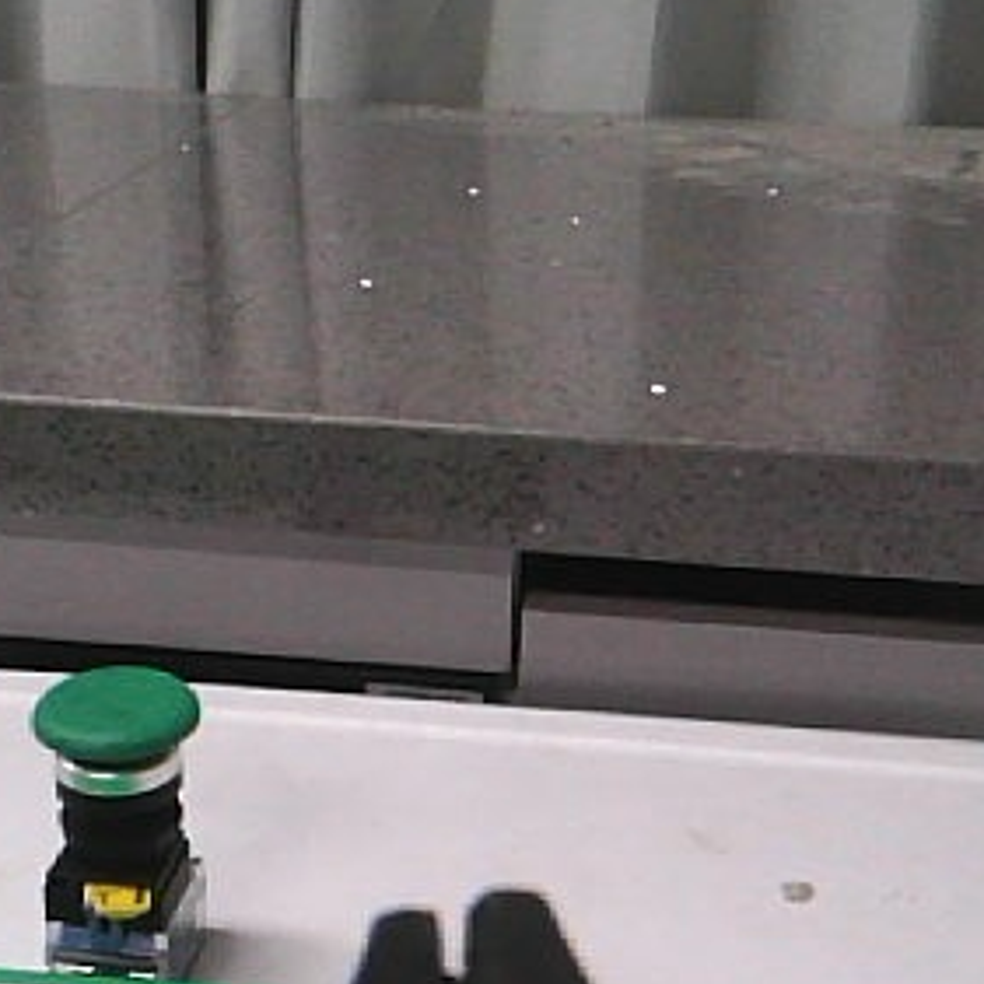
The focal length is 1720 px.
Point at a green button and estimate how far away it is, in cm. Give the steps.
Location: (117, 716)
Endpoints: (33, 716), (197, 716)
Size in pixels = 197 - 33 = 164 px
Physical size: about 3.7 cm
Depth = focal length * physical size / size in pixels = 1720 * 3.7 / 164 = 38.8 cm
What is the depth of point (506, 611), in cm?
55.8
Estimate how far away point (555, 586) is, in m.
0.557
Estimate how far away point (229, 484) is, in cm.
53.4
